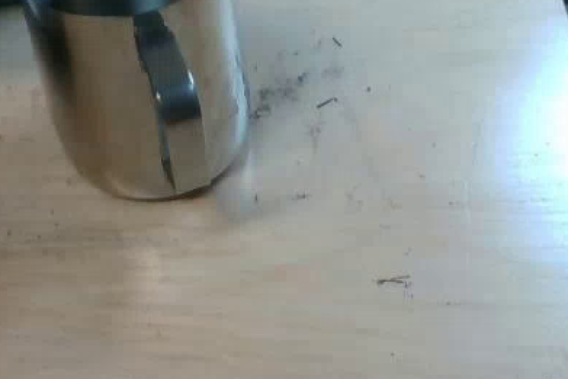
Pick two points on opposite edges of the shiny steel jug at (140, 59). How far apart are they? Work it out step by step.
Actual span ≈ 7.1 cm
Edge pixels: (43, 74), (239, 44)
Span in the image = √((239 − 43)² + (74 − 44)²) = 198 px
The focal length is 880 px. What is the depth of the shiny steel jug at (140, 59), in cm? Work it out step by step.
Distance from the camera = focal length × actual span / span in the image = 880 × 7.1 / 198 = 31.6 cm
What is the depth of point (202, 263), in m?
0.336
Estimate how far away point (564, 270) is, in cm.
32.2
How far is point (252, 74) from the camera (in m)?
0.389
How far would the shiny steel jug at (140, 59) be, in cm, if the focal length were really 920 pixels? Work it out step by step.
Distance from the camera = focal length × actual span / span in the image = 920 × 7.1 / 198 = 33.0 cm
